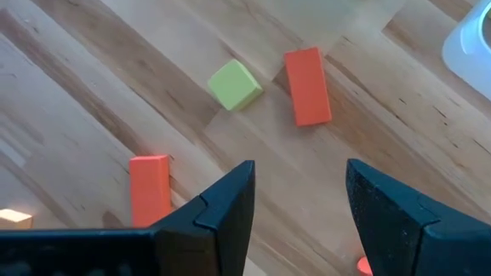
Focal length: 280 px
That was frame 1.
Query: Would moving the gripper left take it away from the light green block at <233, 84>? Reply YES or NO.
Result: NO
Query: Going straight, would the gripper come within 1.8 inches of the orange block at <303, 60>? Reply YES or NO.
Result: YES
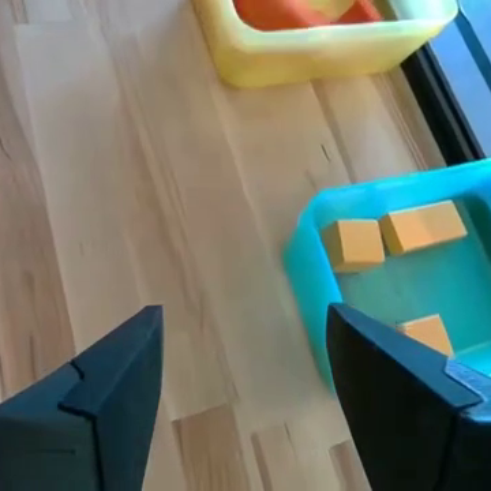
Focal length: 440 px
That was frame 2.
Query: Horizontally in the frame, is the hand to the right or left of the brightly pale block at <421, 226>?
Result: left
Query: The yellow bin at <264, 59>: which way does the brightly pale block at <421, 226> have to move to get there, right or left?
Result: left
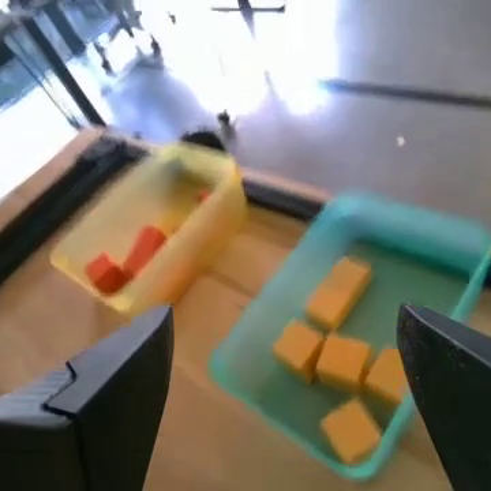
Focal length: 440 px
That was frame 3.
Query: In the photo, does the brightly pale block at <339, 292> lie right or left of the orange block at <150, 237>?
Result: right
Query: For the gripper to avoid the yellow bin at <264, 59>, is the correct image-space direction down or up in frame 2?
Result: down
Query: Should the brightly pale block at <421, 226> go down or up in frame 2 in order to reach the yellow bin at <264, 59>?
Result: up
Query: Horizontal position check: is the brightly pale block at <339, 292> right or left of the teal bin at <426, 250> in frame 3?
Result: left
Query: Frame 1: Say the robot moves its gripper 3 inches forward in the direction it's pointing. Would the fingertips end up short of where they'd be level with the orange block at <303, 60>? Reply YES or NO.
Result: YES
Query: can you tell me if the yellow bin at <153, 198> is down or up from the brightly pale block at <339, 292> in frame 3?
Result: up
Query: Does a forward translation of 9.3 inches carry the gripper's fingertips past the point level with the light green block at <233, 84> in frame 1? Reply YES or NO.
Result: YES
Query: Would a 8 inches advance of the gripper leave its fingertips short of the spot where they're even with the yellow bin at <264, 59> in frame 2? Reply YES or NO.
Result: YES
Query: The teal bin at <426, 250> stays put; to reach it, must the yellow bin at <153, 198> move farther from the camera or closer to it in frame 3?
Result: closer
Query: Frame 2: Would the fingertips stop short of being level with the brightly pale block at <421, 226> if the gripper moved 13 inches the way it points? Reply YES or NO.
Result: NO
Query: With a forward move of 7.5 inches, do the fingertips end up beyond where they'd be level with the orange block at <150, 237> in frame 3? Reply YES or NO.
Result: NO
